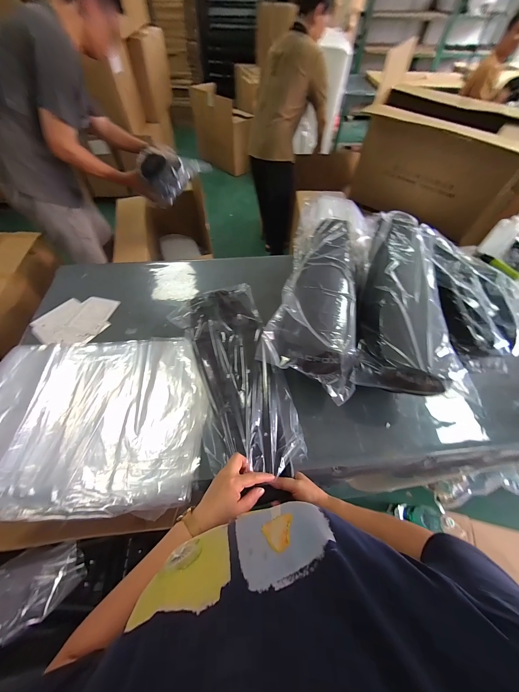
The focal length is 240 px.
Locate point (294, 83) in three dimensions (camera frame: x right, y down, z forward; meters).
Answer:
(0.178, -1.332, 1.232)

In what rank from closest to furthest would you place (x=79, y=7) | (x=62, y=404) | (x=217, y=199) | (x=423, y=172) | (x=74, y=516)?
1. (x=74, y=516)
2. (x=62, y=404)
3. (x=79, y=7)
4. (x=423, y=172)
5. (x=217, y=199)

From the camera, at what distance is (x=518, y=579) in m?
0.993

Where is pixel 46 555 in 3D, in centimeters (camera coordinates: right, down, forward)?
(-64.9, 64.1, 74.2)

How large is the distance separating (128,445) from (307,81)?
1790 millimetres

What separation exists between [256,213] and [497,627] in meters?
2.562

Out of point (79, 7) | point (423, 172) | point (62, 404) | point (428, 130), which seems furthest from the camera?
point (423, 172)

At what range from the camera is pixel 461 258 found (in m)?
0.856

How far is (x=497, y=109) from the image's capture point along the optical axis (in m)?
1.147

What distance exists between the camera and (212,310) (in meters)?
0.695

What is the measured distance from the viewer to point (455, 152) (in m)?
1.217

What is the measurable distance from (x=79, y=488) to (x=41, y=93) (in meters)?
1.206

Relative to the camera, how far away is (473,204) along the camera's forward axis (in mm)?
1336

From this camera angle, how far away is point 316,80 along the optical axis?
122.0 cm

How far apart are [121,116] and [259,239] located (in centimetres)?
129.6

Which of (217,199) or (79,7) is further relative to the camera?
(217,199)

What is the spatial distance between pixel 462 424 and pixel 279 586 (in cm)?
73.4

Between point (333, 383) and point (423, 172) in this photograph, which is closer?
point (333, 383)

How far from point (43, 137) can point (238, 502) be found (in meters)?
1.345

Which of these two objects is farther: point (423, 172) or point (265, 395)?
point (423, 172)

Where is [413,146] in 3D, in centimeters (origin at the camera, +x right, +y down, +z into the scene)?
(83.6, -108.2, 131.6)

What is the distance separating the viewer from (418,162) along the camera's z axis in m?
1.356

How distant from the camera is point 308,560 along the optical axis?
22.8 centimetres
